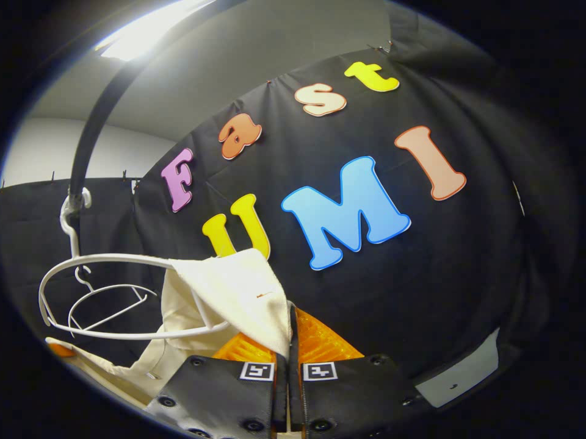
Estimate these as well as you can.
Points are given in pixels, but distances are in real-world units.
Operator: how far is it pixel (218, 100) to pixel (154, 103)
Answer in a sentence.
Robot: The segment joining pixel (218, 100) and pixel (154, 103) has a length of 75 centimetres.
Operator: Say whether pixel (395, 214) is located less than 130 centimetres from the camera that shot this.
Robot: yes
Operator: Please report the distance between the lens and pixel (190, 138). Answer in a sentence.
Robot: Pixel (190, 138) has a depth from the camera of 86 centimetres.
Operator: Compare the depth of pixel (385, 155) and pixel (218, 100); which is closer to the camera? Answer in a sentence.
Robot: In the comparison between pixel (385, 155) and pixel (218, 100), the closer to the camera is pixel (385, 155).
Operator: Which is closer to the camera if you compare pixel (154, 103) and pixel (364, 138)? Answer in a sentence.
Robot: Weighing pixel (154, 103) against pixel (364, 138) for camera distance, the nearer is pixel (364, 138).
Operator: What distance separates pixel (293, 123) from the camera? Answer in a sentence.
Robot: From where the picture was taken, pixel (293, 123) is about 67 centimetres away.
